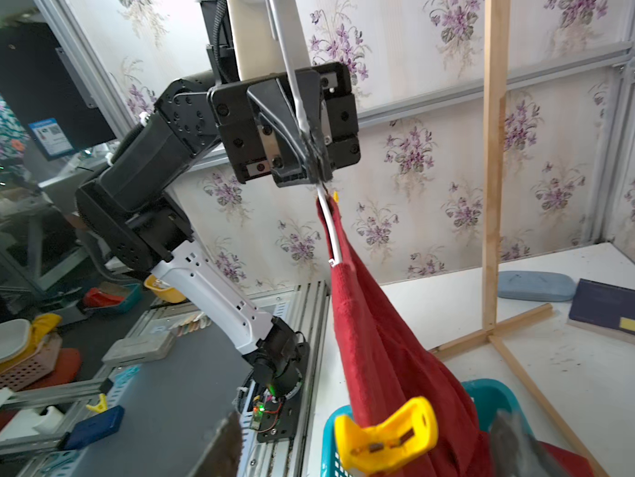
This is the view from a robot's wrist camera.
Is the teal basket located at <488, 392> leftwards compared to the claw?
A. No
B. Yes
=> A. No
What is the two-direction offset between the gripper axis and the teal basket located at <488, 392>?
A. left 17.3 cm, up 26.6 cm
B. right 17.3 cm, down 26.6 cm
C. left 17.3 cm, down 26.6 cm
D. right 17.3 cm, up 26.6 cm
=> B. right 17.3 cm, down 26.6 cm
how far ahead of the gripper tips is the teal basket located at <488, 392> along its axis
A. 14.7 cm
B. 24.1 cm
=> B. 24.1 cm
